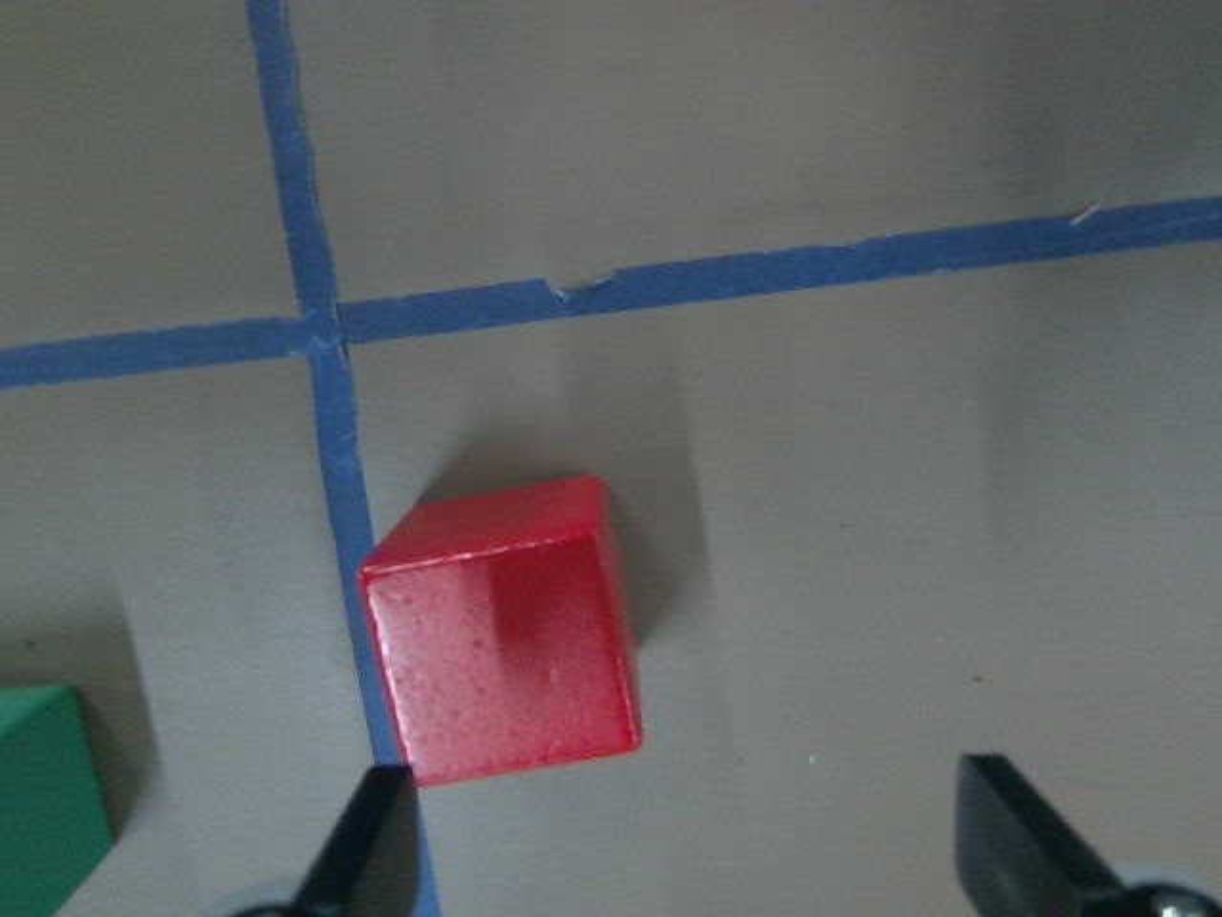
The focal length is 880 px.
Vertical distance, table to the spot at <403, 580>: 0.048 m
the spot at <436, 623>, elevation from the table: 0.048 m
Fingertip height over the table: 0.067 m
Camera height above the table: 0.213 m
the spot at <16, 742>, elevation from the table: 0.024 m
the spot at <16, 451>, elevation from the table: 0.000 m
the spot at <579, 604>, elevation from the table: 0.047 m
